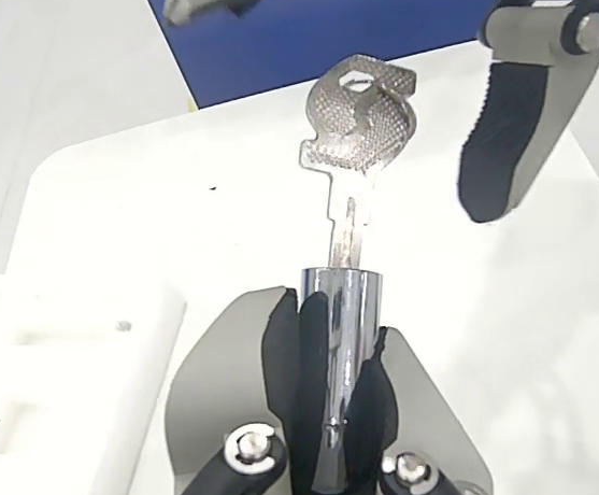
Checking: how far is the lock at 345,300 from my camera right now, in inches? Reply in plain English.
Relative to the camera, the lock at 345,300 sits at a depth of 4.3 inches.
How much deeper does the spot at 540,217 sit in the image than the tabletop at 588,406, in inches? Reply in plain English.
The range offset of the spot at 540,217 beyond the tabletop at 588,406 is 4.5 inches.
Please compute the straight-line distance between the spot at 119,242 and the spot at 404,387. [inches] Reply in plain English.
The real-world distance between the spot at 119,242 and the spot at 404,387 is approximately 19.8 inches.
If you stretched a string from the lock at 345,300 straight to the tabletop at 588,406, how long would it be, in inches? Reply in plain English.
The distance from the lock at 345,300 to the tabletop at 588,406 is 12.2 inches.
